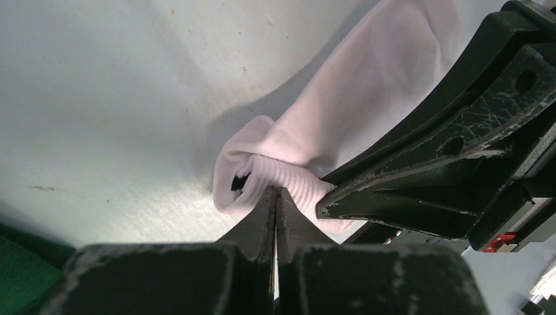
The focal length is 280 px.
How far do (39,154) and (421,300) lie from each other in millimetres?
149

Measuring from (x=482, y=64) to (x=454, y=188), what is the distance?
62mm

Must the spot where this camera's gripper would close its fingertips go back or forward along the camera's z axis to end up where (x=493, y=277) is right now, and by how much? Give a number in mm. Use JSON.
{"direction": "forward", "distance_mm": 280}

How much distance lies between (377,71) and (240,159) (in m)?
0.103

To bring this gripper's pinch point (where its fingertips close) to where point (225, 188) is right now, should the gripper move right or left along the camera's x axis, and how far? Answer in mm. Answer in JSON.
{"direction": "left", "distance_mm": 28}

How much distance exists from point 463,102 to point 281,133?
0.086 meters

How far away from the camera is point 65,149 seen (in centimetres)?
12.3

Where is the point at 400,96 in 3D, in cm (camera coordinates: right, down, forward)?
(8.3, -4.2, 19.0)

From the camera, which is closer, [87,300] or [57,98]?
[87,300]

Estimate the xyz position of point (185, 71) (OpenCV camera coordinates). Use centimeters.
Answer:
(-4.4, -4.1, 13.3)

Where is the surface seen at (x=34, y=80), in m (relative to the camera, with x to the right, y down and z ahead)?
(-0.096, -0.031, 0.110)

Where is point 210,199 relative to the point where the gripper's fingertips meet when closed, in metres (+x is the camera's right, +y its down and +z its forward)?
(-0.038, 0.006, 0.015)

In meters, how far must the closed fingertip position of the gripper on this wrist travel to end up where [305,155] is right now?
0.030

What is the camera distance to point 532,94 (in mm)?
93

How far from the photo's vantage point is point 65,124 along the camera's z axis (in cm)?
11.9

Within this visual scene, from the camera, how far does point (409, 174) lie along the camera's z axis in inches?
5.52

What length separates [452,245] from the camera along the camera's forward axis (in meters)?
0.315

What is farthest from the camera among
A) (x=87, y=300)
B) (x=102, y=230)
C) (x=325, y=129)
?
(x=325, y=129)

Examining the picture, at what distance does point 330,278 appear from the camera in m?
0.031

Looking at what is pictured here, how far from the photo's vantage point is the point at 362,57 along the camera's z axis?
16.7cm

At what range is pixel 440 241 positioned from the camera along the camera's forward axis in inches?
11.87

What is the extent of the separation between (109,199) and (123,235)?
23 mm

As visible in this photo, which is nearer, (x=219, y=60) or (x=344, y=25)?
(x=219, y=60)

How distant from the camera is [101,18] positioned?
0.366 ft

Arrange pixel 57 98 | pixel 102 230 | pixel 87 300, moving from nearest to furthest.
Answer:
pixel 87 300, pixel 57 98, pixel 102 230

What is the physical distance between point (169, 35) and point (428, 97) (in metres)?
0.126
